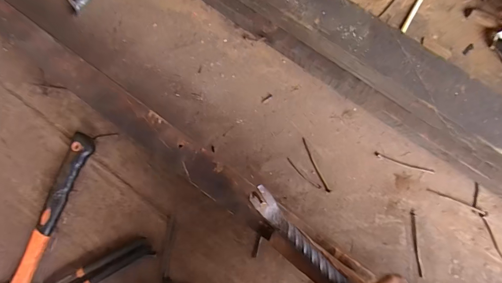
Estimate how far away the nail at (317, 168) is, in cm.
51.7
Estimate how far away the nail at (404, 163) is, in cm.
51.4
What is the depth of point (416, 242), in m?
0.486
